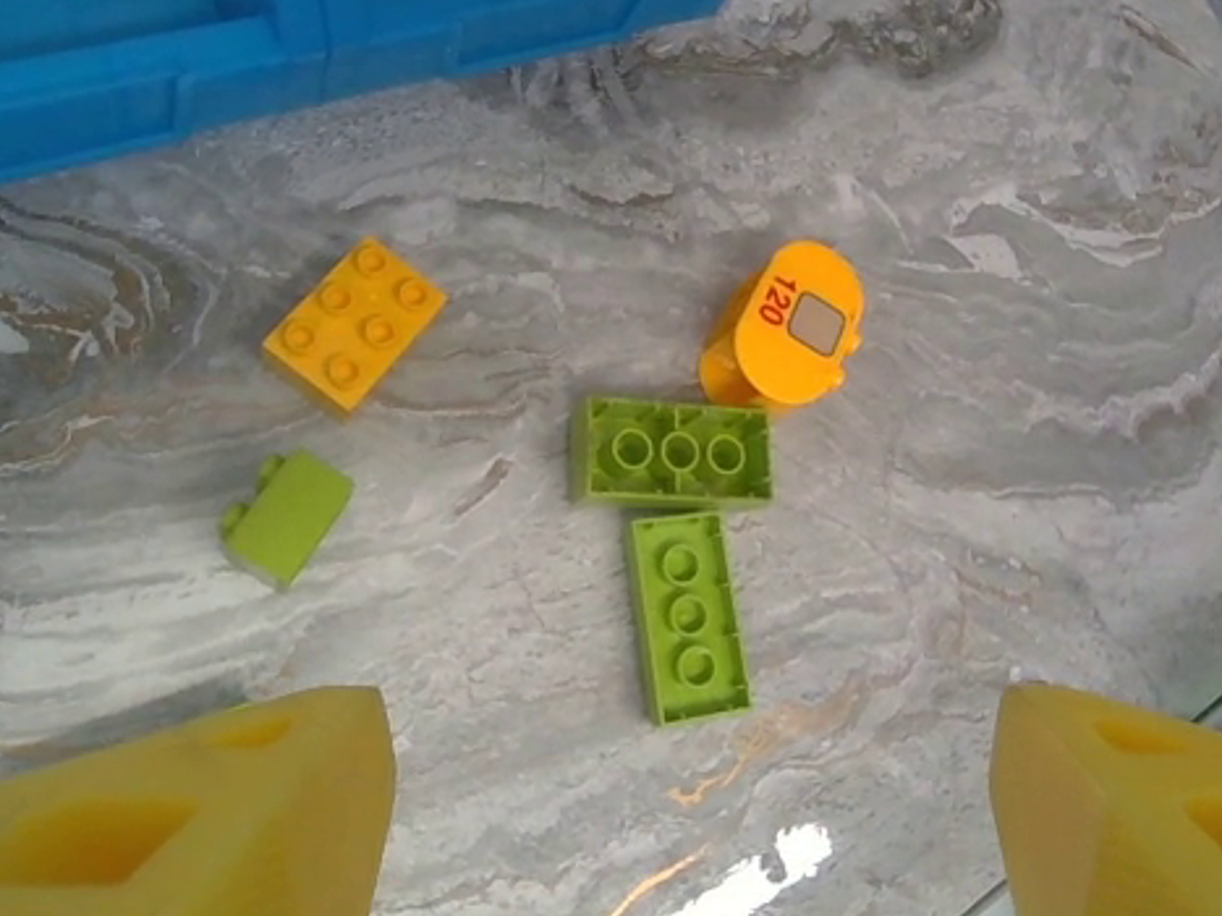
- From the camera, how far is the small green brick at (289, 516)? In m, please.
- About 0.272 metres.
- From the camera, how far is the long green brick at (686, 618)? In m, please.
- About 0.330 metres.
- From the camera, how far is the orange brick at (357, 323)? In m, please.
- About 0.307 metres.
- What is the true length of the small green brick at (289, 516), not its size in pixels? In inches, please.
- About 1.3 inches.
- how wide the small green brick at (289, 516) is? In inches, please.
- About 0.9 inches.
